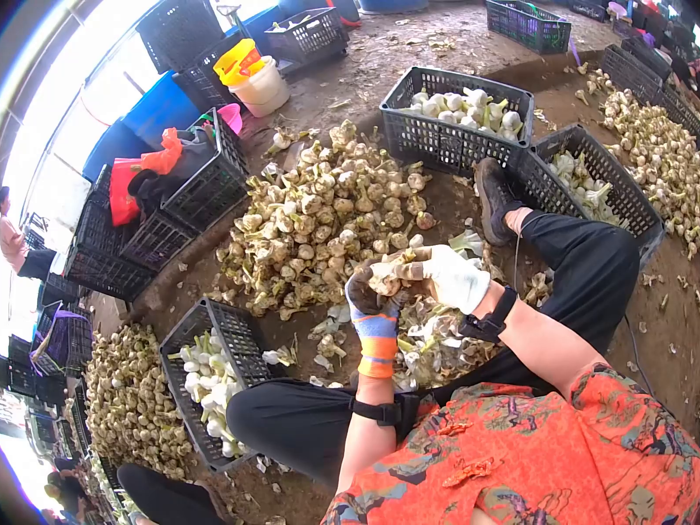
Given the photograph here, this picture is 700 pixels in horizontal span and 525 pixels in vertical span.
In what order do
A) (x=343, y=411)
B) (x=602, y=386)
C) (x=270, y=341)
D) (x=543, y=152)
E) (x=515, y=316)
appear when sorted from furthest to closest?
1. (x=270, y=341)
2. (x=543, y=152)
3. (x=343, y=411)
4. (x=515, y=316)
5. (x=602, y=386)

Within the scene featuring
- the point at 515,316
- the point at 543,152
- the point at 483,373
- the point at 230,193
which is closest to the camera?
the point at 515,316

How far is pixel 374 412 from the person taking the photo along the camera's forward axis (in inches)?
13.75

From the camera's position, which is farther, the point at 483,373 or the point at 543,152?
the point at 543,152

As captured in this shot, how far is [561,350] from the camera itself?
25.6cm

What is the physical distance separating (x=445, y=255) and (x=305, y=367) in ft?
1.846

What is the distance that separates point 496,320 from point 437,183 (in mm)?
599

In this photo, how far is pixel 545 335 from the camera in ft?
0.899

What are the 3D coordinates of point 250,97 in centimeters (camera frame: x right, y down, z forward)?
(-44.7, -70.9, 94.6)

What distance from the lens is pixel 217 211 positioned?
98.0 centimetres

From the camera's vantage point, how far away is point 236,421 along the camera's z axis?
1.189 feet

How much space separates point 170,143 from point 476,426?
111.4 centimetres

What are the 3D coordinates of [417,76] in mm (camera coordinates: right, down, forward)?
(215, -654, 759)

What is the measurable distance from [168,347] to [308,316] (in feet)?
1.587

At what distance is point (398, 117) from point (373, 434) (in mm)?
778

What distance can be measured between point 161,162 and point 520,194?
1.184 m

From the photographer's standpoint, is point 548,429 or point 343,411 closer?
point 548,429

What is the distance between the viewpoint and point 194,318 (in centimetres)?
67.2

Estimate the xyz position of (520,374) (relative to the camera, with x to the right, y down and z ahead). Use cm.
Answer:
(27.8, 18.4, 35.1)

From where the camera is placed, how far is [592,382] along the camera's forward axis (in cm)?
17.3

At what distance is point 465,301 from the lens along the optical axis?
13.32 inches

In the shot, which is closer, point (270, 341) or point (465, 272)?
point (465, 272)

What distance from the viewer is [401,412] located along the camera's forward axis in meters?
0.378
